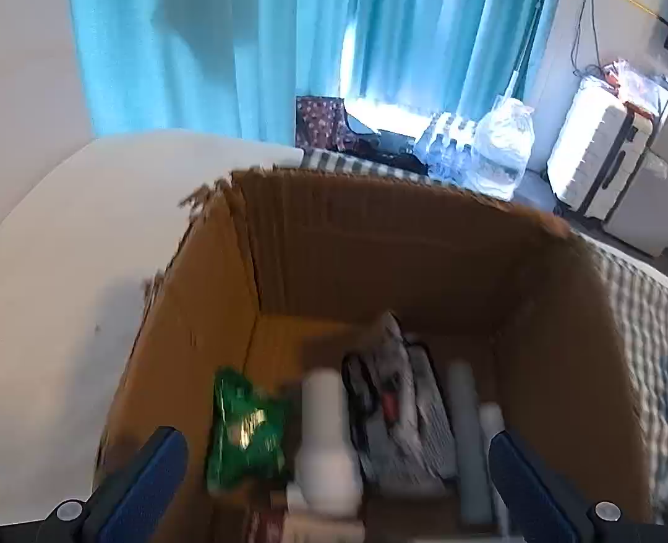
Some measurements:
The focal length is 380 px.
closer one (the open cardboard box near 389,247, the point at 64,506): The point at 64,506.
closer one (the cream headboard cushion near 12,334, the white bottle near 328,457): The white bottle.
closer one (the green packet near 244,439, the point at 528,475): The point at 528,475.
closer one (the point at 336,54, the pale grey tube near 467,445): The pale grey tube near 467,445.
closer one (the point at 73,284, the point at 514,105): The point at 73,284.
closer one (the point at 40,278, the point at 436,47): The point at 40,278.
